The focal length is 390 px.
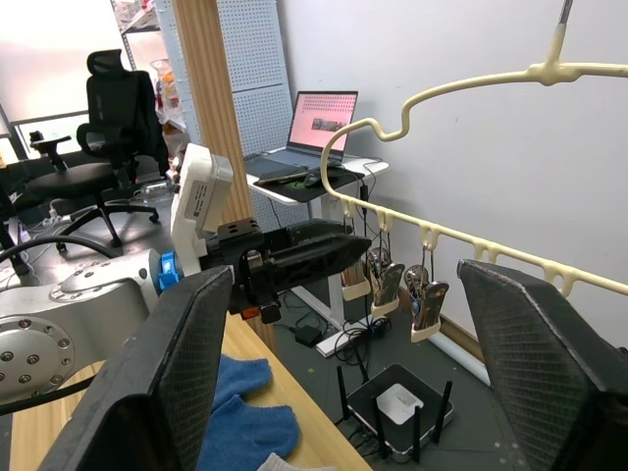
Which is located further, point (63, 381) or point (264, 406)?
point (264, 406)

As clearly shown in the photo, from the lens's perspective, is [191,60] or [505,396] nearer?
[505,396]

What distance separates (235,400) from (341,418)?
2.515ft

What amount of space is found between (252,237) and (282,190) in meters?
0.923

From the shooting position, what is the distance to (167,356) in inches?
2.51

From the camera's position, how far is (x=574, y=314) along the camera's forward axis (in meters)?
0.071

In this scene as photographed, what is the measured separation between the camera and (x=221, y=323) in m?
0.094

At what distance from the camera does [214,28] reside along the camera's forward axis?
1.394 ft

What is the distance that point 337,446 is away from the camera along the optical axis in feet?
1.210

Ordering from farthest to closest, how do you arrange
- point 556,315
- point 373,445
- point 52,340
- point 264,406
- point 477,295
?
1. point 373,445
2. point 264,406
3. point 52,340
4. point 477,295
5. point 556,315

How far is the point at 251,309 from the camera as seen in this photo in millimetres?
254

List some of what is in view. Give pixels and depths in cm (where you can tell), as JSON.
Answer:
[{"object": "office chair", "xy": [93, 146]}, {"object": "laptop", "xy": [316, 132], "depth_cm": 142.7}]

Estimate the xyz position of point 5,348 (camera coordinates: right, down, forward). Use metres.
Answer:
(-0.170, 0.063, 0.207)

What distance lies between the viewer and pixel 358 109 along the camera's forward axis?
1405mm

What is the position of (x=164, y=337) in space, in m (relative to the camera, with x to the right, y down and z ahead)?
(-0.027, 0.018, 0.068)

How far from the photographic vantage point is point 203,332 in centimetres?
8.0

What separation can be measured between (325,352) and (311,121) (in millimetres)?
846

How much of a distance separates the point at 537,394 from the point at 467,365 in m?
1.319
